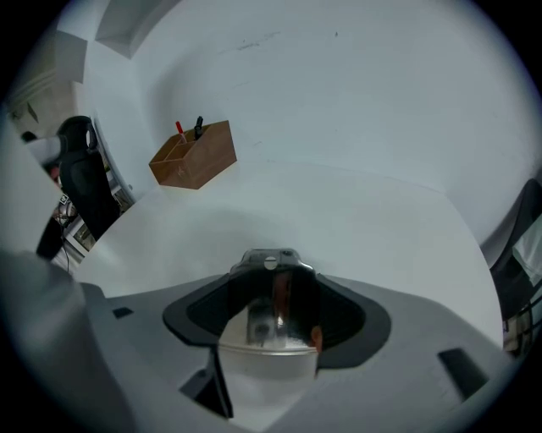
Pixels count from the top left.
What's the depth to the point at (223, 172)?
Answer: The point at (223, 172) sits about 30.5 centimeters away.
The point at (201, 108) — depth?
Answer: 28.0 centimeters.
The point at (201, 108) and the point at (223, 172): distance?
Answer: ~21.9 centimeters
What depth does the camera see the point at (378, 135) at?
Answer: Roughly 19.4 centimeters from the viewpoint.
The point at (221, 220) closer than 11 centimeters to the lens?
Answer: no
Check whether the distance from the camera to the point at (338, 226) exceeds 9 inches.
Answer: no
